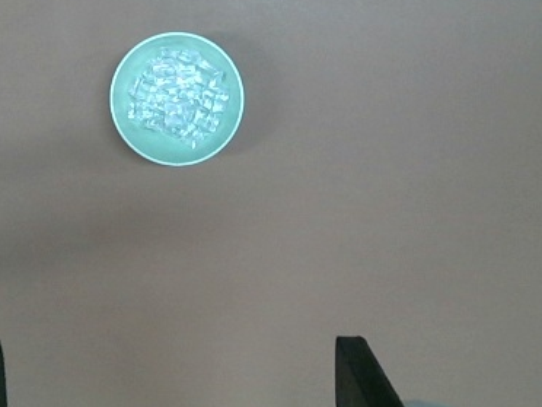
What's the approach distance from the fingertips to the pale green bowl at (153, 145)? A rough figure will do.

43 cm

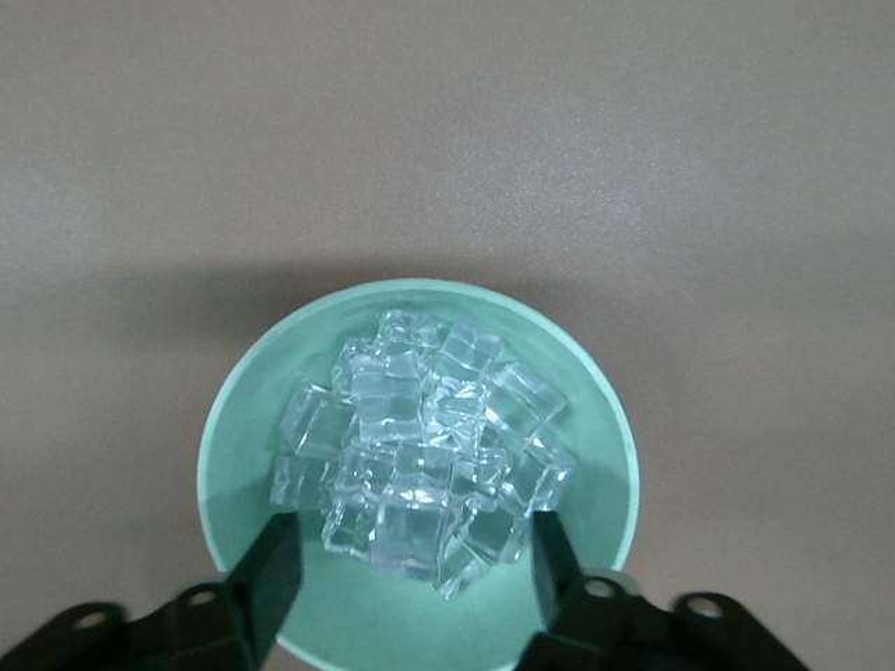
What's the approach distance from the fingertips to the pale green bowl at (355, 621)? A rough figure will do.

2 cm

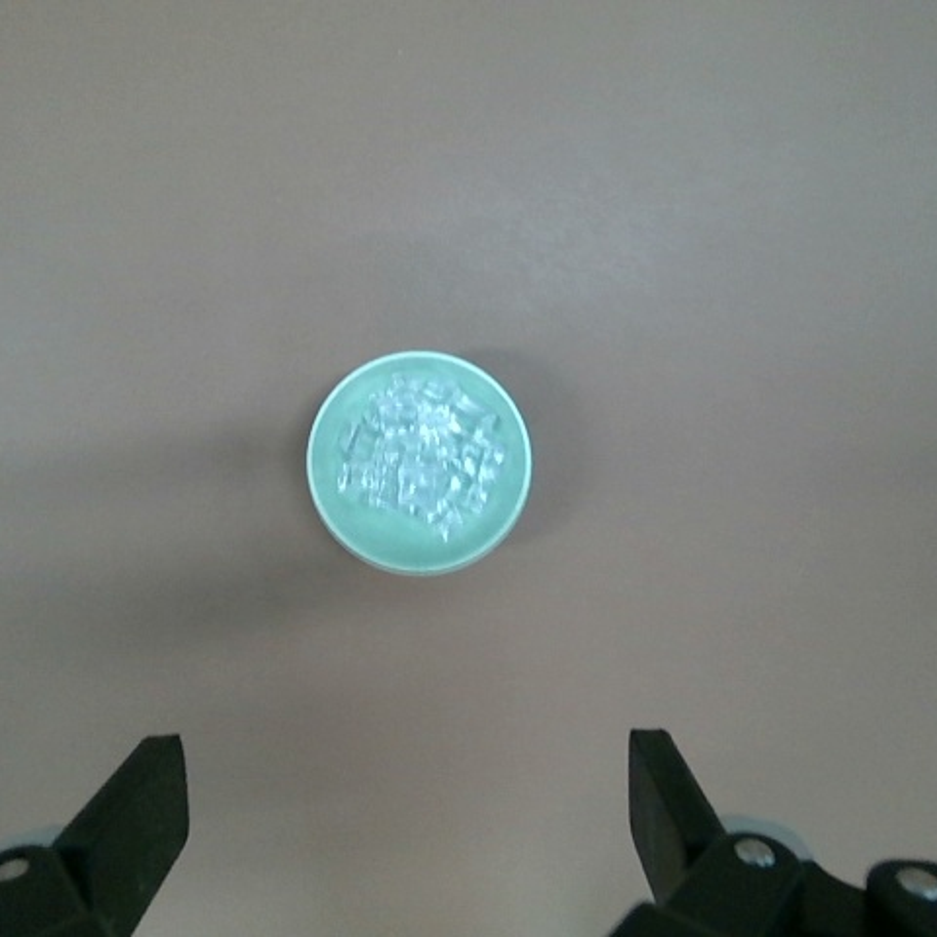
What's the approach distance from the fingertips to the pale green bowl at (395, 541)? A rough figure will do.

32 cm

